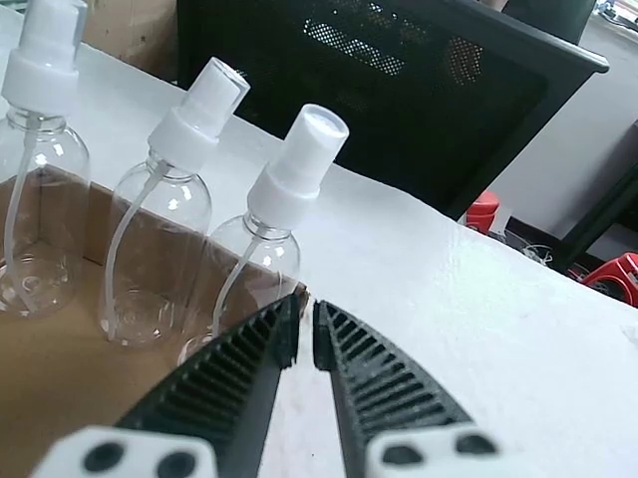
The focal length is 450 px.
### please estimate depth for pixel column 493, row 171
I'd estimate 56.3 centimetres.

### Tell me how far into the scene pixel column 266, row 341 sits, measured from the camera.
About 12.0 centimetres from the camera.

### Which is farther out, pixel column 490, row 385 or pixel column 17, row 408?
It would be pixel column 490, row 385.

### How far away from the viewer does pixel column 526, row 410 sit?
Looks like 32.0 centimetres.

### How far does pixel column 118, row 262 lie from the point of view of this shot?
Looks like 21.8 centimetres.

